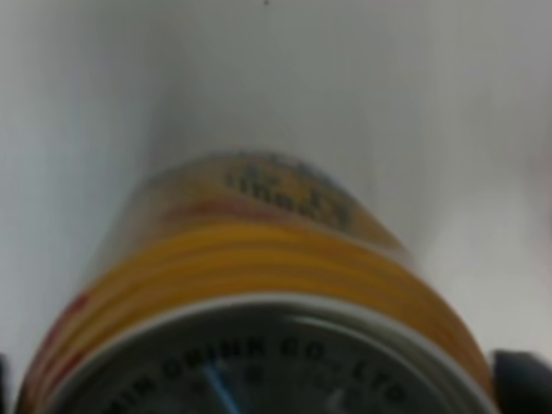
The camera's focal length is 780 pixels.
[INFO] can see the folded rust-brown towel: No.
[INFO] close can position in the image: [264, 287]
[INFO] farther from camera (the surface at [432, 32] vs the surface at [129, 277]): The surface at [432, 32].
